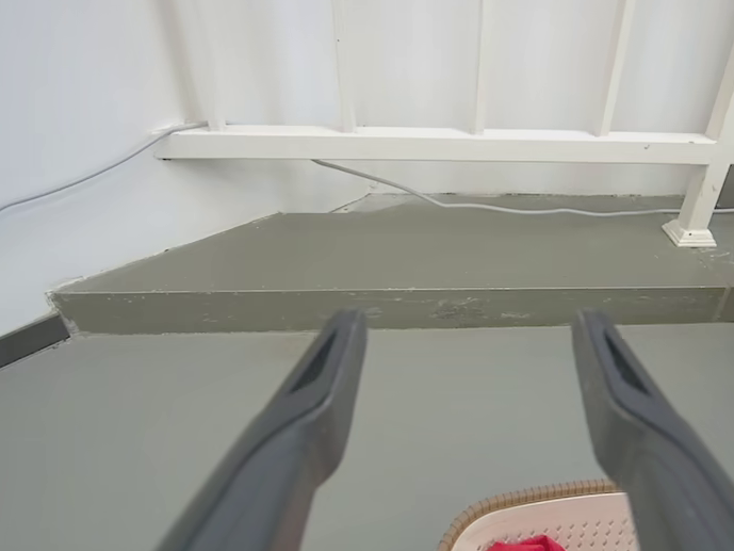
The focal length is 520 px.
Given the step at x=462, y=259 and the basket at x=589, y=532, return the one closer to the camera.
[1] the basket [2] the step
[1]
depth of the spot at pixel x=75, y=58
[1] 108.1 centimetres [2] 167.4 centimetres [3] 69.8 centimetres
[3]
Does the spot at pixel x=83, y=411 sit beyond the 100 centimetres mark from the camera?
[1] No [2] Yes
[1]
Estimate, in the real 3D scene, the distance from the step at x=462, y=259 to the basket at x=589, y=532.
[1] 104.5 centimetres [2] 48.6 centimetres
[2]
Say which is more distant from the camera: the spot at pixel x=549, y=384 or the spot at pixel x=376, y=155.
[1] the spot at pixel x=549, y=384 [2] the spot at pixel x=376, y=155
[2]
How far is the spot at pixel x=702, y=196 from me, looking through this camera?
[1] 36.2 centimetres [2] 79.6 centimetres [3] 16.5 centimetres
[2]
